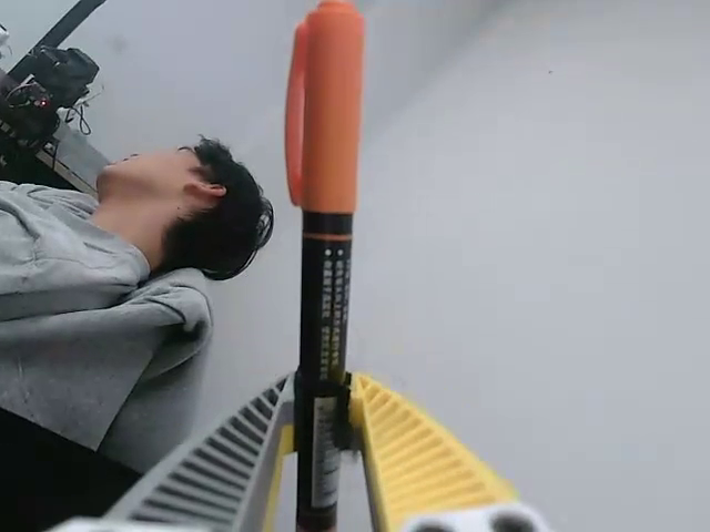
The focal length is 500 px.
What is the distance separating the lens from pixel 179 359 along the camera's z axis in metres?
0.563

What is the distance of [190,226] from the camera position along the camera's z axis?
676 mm

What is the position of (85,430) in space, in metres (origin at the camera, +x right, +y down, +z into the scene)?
(-0.269, 0.176, 0.527)

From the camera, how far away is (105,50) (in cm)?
153.0

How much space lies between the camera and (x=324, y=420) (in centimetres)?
12.6

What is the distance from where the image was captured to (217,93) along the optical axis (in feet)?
5.075

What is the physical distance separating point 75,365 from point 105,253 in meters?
0.132

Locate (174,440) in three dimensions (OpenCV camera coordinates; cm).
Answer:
(-20.3, 21.4, 60.6)

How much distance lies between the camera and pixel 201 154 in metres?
0.699

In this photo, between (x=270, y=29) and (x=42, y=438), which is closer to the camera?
(x=42, y=438)

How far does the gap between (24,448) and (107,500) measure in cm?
8.2

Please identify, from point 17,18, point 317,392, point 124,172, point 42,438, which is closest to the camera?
point 317,392

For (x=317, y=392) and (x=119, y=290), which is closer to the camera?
(x=317, y=392)

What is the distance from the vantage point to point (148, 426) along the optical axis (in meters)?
0.583

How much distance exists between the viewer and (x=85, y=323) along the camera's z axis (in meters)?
0.473

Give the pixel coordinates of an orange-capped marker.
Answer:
[324, 222]

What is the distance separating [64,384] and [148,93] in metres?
1.254

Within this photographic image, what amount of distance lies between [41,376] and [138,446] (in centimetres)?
14.7
